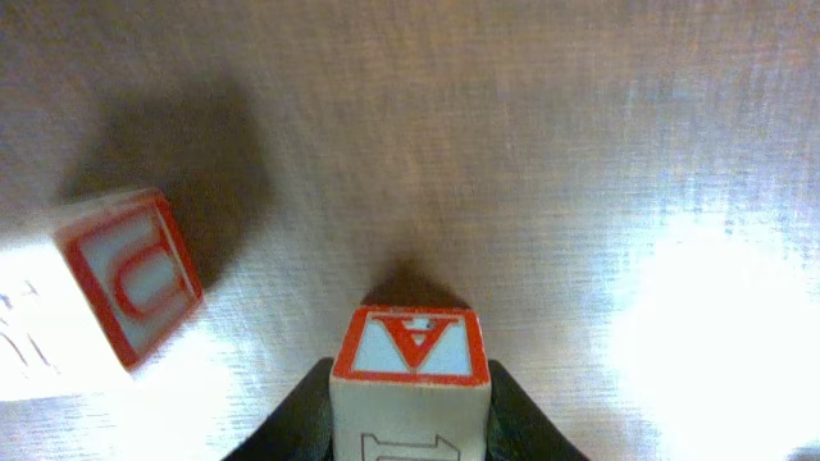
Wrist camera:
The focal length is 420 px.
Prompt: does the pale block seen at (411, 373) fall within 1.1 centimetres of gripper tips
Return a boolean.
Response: False

